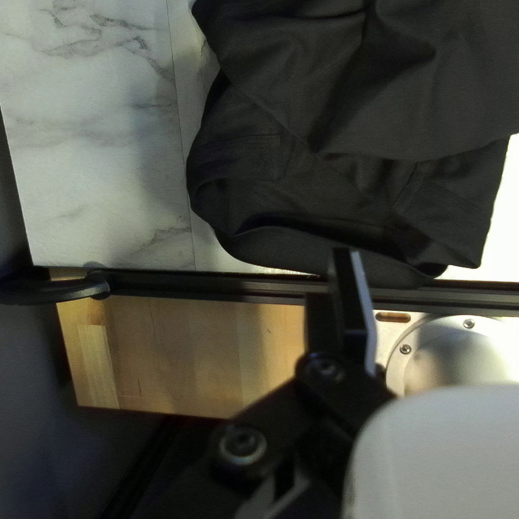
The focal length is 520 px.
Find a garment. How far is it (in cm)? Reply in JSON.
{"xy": [365, 112], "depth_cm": 33.7}
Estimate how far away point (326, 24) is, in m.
0.329
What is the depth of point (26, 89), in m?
0.421
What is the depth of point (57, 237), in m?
0.468
